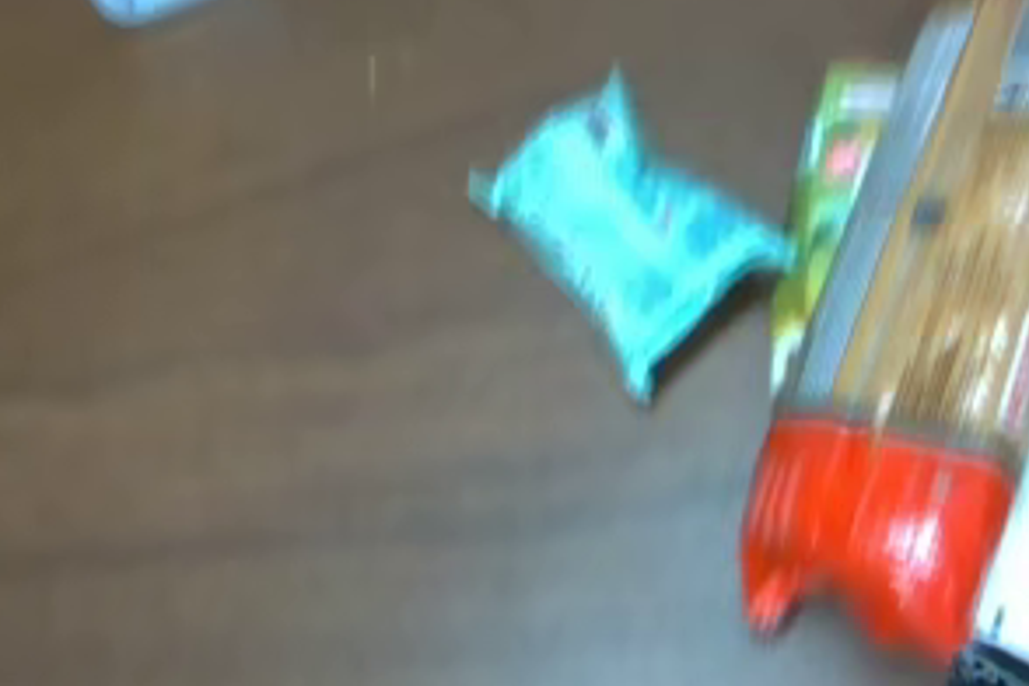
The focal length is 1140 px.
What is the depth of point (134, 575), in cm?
49.4
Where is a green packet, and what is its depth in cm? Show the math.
Position in the image: (862, 82)
Edges: (773, 345), (867, 63)
Size in the image = √((867 - 773)² + (345 - 63)²) = 297 px
Real size ≈ 11.5 cm
Depth = focal length · real size / size in the image = 1140 · 11.5 / 297 = 44.1 cm
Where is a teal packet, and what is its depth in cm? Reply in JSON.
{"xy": [638, 236], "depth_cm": 45.1}
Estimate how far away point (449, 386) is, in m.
0.482
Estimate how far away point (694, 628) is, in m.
0.416
